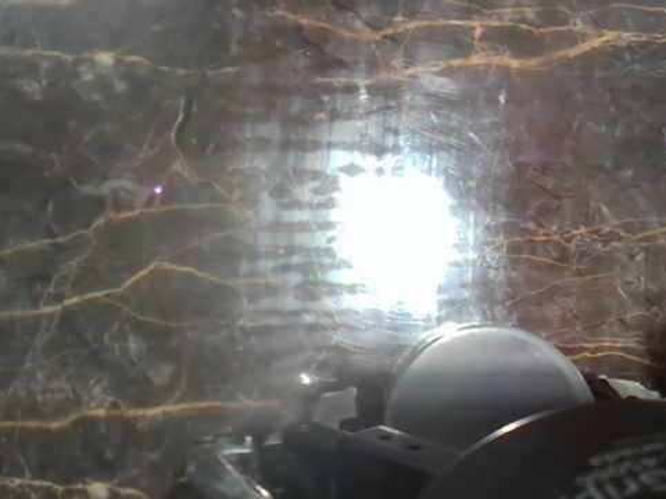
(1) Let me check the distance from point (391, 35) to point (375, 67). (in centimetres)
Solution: 1.3 cm
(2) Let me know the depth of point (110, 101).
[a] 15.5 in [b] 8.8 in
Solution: b
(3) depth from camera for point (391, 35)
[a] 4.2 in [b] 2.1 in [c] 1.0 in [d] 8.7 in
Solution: d
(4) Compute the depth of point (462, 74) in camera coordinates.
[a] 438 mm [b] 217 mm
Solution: b
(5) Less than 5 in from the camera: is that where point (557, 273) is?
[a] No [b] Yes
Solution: a
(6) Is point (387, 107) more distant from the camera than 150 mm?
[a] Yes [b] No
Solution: a
